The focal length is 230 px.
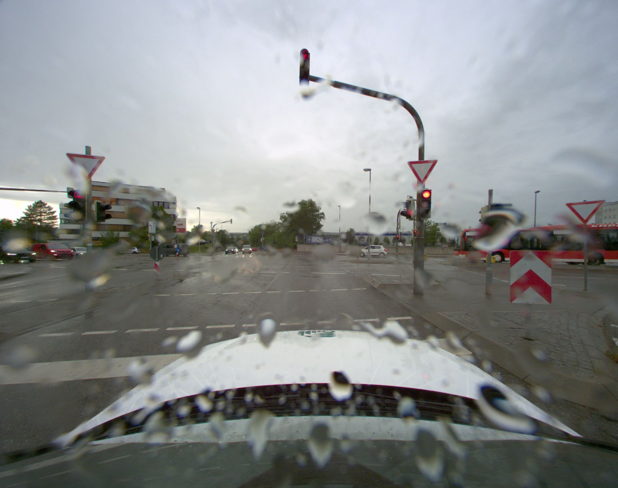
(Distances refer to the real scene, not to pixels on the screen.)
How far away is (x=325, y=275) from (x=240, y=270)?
5970 mm

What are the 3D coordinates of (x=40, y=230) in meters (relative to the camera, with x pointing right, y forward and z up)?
(-90.50, 76.74, 3.88)

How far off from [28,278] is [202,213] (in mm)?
29020

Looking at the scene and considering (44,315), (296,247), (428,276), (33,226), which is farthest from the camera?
(33,226)

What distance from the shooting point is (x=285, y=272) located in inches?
487

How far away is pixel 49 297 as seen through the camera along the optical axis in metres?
7.21

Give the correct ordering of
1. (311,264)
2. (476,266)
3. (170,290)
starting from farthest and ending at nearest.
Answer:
(311,264), (170,290), (476,266)

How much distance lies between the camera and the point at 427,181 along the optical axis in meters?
6.75

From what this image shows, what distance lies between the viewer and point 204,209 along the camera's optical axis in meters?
39.7

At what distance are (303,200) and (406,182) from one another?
4397 cm

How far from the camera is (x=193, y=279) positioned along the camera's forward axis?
10.2 m

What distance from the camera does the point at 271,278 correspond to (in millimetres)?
10276

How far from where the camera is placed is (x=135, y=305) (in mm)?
8893

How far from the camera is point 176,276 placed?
10051mm

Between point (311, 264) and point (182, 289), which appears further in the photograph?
point (311, 264)

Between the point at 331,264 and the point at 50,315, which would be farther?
the point at 331,264

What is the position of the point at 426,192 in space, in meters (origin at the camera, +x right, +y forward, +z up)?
(3.26, 6.67, 1.43)

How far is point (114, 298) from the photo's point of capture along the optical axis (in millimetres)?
6665

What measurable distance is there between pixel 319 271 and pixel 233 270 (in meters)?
5.48

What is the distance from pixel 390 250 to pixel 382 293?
76.1 ft

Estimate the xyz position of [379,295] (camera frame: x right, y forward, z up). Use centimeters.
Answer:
(195, 683, -153)

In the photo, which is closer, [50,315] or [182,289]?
[50,315]

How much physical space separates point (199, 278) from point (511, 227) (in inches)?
932
